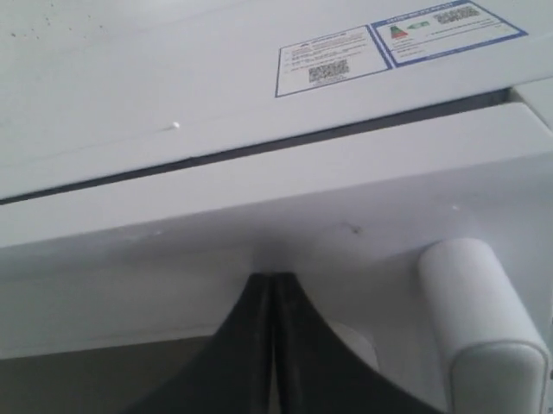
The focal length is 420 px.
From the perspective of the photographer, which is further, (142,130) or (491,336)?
(142,130)

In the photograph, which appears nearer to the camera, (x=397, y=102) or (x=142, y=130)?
(x=397, y=102)

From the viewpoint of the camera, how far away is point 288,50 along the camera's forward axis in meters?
0.22

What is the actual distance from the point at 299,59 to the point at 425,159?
11.4 cm

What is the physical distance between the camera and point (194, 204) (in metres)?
0.12

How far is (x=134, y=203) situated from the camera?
12.5cm

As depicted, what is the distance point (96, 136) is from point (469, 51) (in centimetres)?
15.5

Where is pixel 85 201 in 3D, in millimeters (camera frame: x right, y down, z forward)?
(-59, 4, 134)

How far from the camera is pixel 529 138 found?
0.341 feet

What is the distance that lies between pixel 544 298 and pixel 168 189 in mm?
110

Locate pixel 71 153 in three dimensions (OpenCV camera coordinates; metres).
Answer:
(-0.085, -0.015, 0.179)

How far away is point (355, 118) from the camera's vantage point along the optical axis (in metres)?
0.14

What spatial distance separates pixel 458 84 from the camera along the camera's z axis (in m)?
0.14

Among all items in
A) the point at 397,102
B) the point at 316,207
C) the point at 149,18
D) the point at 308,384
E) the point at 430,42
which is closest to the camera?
the point at 308,384

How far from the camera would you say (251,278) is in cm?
11.1

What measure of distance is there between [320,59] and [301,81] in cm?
2.2

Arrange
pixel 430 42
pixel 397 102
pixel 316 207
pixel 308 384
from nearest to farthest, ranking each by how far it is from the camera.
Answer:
pixel 308 384, pixel 316 207, pixel 397 102, pixel 430 42

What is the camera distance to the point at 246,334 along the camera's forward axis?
0.273 feet

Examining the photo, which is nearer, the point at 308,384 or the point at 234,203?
the point at 308,384

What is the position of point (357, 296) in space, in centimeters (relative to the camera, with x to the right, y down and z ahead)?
(2.3, 3.0, 12.1)

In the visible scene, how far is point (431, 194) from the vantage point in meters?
0.10

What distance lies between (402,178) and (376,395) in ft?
0.18

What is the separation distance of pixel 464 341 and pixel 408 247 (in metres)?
0.03
